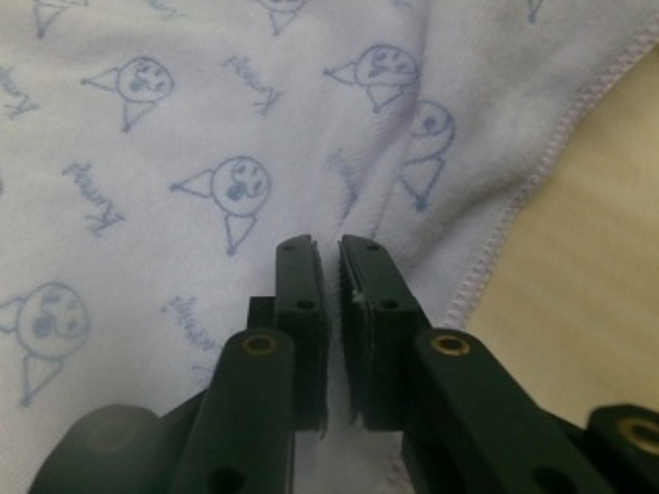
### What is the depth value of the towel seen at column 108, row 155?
It's roughly 12.7 cm from the lens.

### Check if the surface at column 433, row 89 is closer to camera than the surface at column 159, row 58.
yes

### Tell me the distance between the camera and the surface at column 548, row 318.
The surface at column 548, row 318 sits about 13.0 cm away.

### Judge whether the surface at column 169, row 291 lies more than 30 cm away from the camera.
no

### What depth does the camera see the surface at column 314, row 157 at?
I'd say 11.9 cm.

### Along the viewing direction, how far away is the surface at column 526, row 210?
The surface at column 526, row 210 sits about 11.5 cm away.

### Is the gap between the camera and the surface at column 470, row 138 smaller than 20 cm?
yes

